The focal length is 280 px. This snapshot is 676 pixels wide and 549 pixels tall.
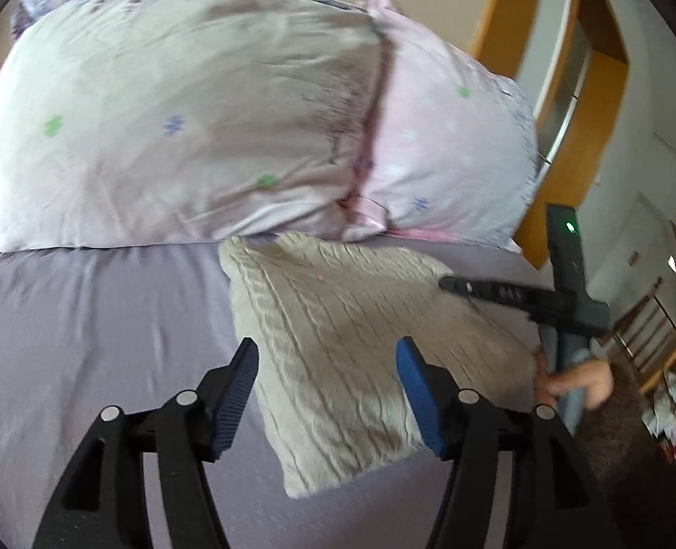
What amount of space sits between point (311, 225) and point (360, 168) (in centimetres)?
14.4

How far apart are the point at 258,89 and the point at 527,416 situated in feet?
1.089

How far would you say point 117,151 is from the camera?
7.61 inches

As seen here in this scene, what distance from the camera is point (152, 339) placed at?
6.85 inches

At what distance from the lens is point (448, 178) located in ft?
1.399

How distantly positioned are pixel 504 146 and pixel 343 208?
13.40 inches

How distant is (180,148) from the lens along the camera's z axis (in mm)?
231

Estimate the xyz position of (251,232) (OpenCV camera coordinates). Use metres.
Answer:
(-0.098, -0.049, 0.310)

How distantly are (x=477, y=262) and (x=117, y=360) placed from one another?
0.555 m

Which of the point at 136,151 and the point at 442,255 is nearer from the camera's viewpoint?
the point at 136,151

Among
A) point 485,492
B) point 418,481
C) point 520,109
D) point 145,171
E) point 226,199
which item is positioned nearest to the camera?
point 485,492

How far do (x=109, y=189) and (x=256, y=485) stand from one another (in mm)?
293

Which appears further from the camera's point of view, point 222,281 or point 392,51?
point 392,51

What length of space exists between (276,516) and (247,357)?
4.22 inches

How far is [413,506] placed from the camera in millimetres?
138

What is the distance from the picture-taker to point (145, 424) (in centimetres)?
6.0

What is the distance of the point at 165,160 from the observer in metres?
0.228

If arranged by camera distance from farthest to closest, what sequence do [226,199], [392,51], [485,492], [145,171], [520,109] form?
[520,109] → [392,51] → [226,199] → [145,171] → [485,492]

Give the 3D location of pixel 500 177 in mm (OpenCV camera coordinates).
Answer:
(318, -189, 462)

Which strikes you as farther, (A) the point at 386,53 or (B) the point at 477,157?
(B) the point at 477,157

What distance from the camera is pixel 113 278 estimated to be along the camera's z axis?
19.7cm

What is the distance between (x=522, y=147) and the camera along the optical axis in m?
0.444

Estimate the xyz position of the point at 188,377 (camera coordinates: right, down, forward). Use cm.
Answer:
(-10.2, 7.1, 16.5)
